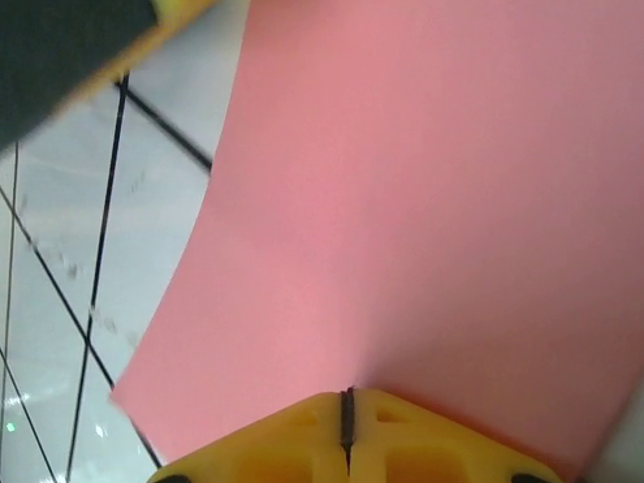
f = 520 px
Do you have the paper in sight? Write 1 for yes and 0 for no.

1

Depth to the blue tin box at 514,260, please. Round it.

I don't see any blue tin box in this image.

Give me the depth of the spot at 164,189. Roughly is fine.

It's about 144 mm away.

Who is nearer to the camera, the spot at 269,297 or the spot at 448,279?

The spot at 448,279 is nearer.

